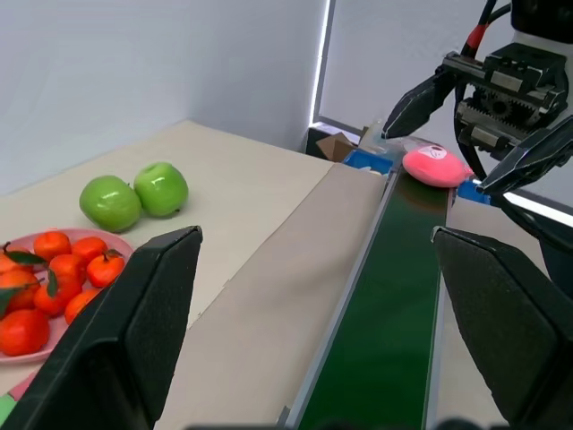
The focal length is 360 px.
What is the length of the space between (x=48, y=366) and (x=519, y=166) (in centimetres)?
20.3

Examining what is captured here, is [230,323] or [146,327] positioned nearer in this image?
[146,327]

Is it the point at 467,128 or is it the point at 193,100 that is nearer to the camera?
the point at 467,128

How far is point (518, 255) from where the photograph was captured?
76mm

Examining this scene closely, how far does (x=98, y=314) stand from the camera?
6.1cm

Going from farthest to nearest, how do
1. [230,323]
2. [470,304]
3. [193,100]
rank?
[193,100] → [230,323] → [470,304]

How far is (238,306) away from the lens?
407 millimetres

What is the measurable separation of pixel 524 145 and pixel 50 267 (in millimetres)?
433

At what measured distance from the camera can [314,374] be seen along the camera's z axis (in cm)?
29.0

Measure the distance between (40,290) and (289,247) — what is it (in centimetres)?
29.6

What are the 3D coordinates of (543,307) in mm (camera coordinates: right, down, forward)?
(46, 16, 63)

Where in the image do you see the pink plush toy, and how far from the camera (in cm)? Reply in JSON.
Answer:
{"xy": [435, 167], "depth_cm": 59.8}

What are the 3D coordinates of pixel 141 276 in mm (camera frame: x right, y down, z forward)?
(-29, 12, 69)

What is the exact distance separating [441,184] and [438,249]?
1.758 feet

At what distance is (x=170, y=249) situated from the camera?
8.0 cm

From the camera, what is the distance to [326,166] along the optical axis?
731 mm

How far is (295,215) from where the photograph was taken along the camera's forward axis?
57.2cm

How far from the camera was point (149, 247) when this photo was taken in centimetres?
7.9
